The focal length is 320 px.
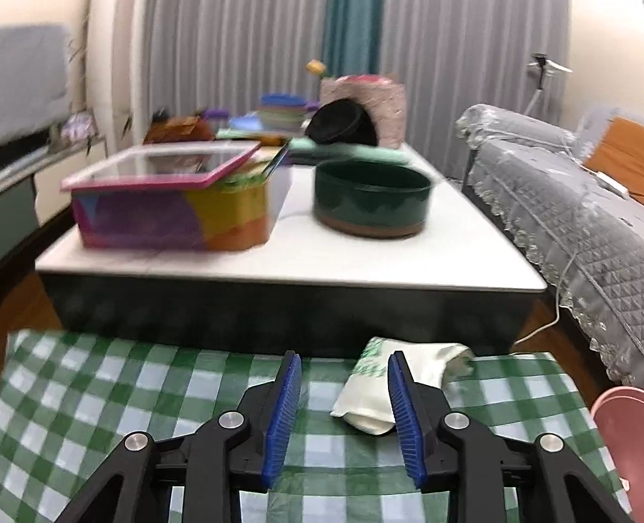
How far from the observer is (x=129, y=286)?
28.5 cm

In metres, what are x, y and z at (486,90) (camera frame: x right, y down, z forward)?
(1.082, -1.181, 1.750)

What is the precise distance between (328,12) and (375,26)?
296mm

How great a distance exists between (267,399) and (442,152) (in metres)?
2.228

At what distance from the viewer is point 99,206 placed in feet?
0.919

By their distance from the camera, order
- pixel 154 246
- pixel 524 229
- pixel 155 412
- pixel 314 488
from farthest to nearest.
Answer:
pixel 524 229 > pixel 154 246 > pixel 155 412 > pixel 314 488

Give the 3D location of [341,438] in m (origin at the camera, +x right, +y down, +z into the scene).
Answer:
(0.014, 0.151, 0.246)

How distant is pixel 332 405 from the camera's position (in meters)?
0.274

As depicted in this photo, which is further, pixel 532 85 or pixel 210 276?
pixel 532 85

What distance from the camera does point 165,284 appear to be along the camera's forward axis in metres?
0.282

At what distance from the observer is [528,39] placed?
1.489 meters

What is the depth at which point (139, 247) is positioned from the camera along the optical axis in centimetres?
30.6

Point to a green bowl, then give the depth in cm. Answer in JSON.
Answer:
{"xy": [372, 197], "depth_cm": 32.2}

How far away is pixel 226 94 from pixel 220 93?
45 mm

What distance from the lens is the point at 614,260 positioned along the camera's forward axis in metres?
0.578

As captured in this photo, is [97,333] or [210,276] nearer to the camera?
[210,276]

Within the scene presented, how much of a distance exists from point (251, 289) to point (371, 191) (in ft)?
0.500

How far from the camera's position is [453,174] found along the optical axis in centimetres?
207.3
